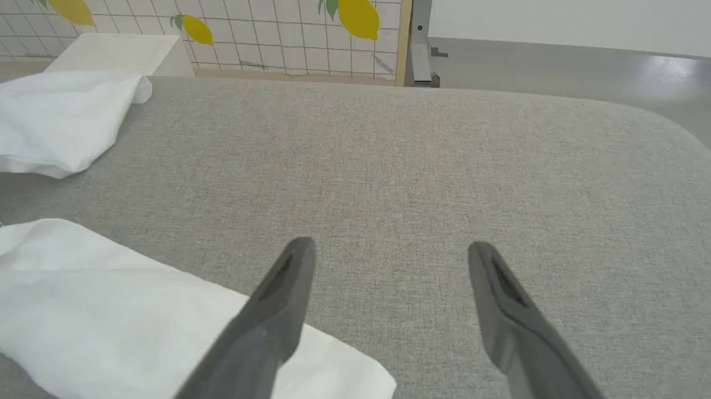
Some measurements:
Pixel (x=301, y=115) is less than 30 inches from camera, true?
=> yes
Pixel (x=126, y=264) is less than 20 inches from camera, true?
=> yes
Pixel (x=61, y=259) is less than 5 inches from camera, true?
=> no
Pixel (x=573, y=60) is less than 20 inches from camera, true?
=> no
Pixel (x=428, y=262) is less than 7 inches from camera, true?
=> no
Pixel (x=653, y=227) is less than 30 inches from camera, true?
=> yes
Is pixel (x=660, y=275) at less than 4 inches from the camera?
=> no
